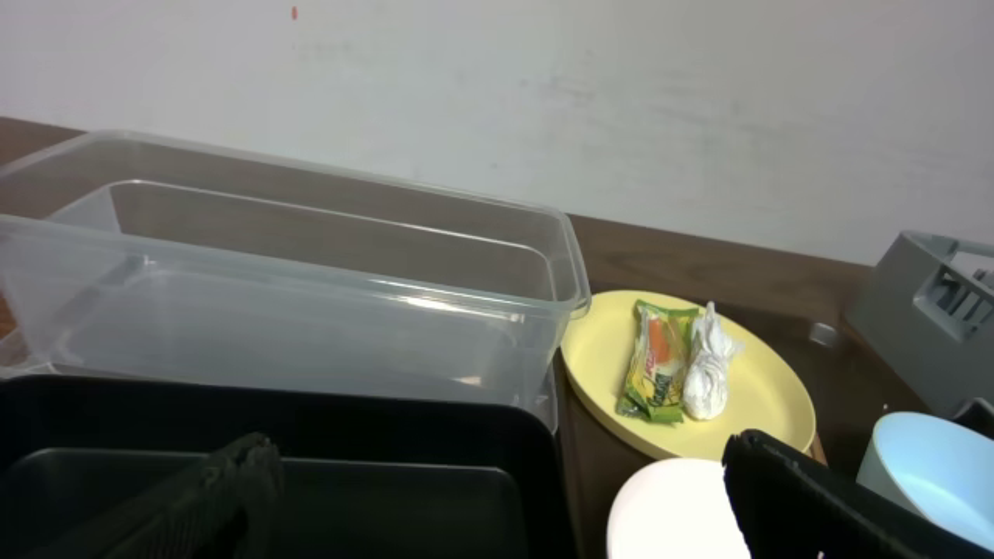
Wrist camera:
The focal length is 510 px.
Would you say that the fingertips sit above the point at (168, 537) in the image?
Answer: yes
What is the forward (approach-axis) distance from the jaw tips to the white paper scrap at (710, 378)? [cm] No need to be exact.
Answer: 22 cm
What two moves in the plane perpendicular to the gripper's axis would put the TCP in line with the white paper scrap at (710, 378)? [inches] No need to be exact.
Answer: right by 6 in, then down by 6 in
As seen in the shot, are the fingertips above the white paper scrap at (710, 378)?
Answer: no
